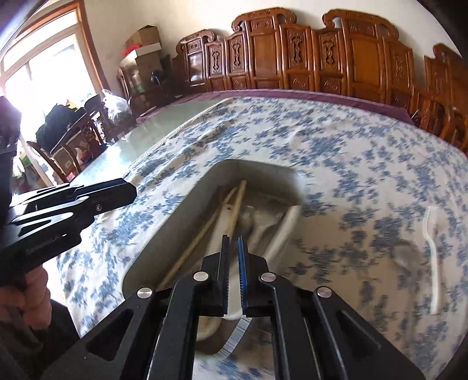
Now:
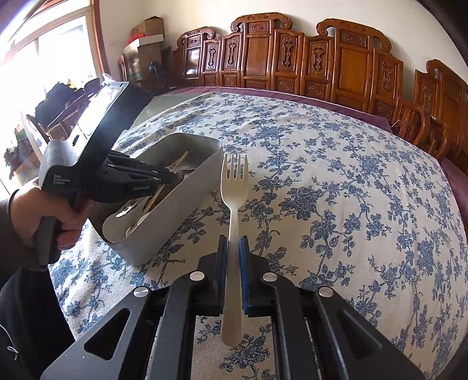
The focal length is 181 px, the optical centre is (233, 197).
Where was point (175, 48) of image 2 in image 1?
[175, 55]
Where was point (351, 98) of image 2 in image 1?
[368, 91]
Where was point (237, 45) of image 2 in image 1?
[242, 45]
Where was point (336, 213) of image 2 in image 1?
[417, 243]
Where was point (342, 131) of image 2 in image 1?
[387, 136]
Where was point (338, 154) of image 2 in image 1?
[397, 167]
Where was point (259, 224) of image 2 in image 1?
[359, 273]
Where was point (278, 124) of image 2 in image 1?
[328, 134]
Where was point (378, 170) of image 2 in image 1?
[431, 181]
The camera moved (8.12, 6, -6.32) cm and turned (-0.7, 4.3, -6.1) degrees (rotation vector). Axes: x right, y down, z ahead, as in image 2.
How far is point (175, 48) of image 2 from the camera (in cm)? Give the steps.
Same point in image 1: (175, 55)
Lens distortion: too large to triangulate
Depth ≈ 138.8 cm
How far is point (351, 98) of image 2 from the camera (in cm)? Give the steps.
Same point in image 1: (368, 91)
Lens distortion: too large to triangulate
Depth ≈ 83.8 cm
